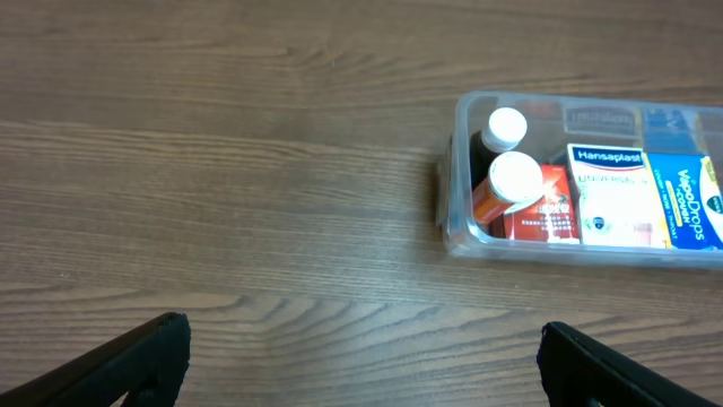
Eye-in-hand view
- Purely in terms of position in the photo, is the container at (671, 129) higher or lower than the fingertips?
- higher
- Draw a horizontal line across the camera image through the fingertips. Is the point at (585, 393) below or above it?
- below
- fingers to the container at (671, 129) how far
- 38.9 centimetres
